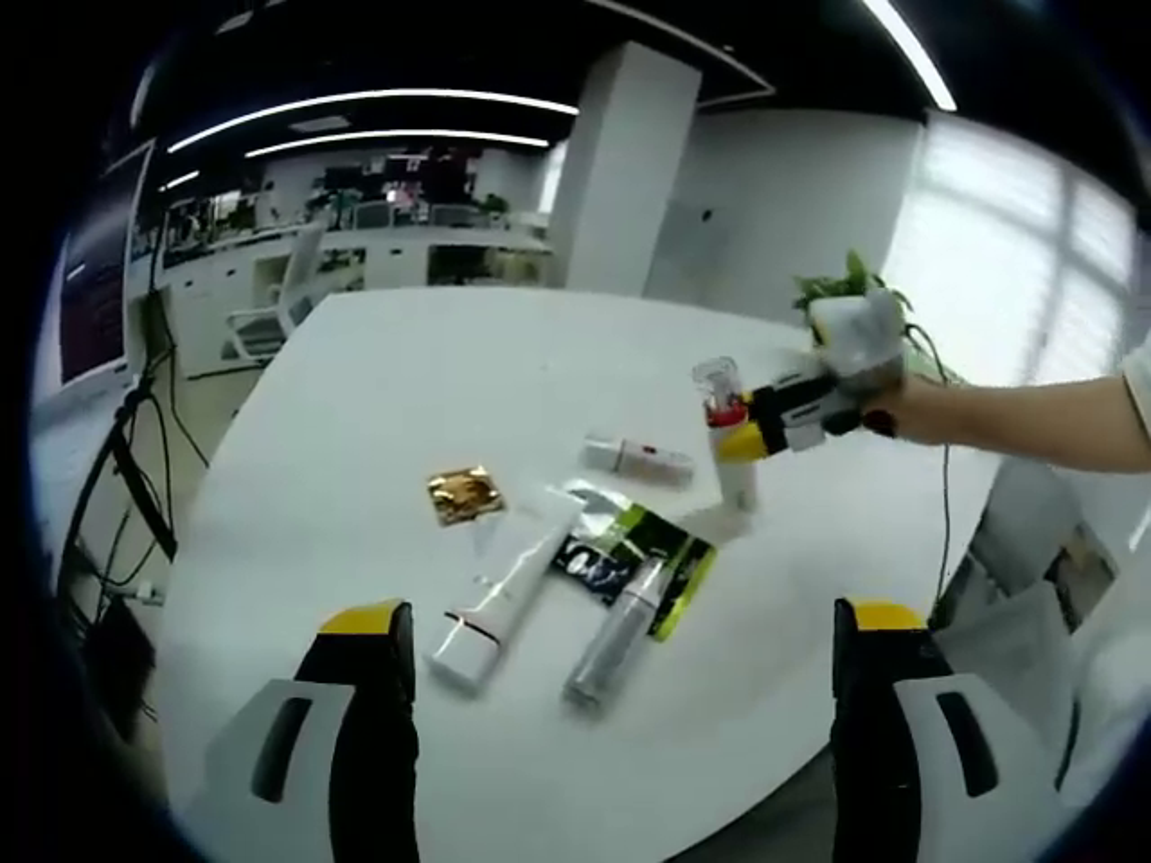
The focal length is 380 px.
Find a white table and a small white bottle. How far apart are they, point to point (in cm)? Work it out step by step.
White table: at (396, 378), depth ≈ 47.5 cm
Small white bottle: at (639, 461), depth ≈ 40.2 cm
Offset in the image plane ≈ 35.4 cm
Depth offset = 47.5 − 40.2 = 7.3 cm
Distance = √(offset in the image plane² + depth offset²) = √(35.4² + 7.3²) = 36.1 cm
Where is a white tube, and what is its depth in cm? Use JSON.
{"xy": [500, 599], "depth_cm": 22.6}
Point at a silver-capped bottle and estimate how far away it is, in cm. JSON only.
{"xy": [615, 631], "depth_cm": 22.2}
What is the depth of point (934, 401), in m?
0.228
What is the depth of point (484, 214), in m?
3.026
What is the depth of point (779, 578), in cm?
32.6
